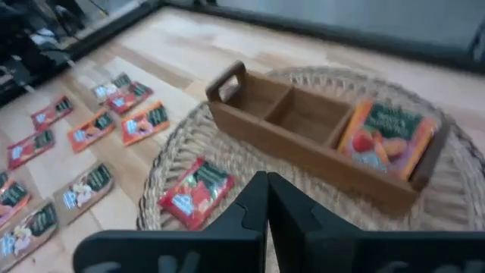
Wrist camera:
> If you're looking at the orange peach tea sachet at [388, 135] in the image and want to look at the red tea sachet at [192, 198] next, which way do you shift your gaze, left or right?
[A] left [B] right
[A] left
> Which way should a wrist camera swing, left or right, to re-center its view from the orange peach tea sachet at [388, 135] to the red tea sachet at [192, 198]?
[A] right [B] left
[B] left
